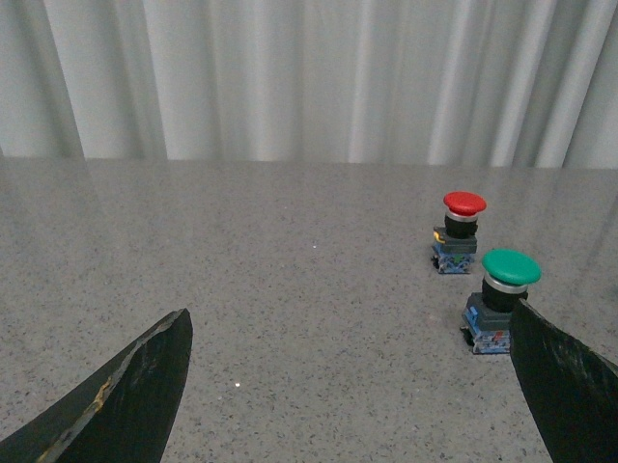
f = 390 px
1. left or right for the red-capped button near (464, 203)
right
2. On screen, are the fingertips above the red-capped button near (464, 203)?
no
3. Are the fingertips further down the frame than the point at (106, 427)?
no
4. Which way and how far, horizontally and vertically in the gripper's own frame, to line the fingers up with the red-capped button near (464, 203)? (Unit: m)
right by 0.13, down by 0.08
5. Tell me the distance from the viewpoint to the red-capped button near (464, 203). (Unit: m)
0.36
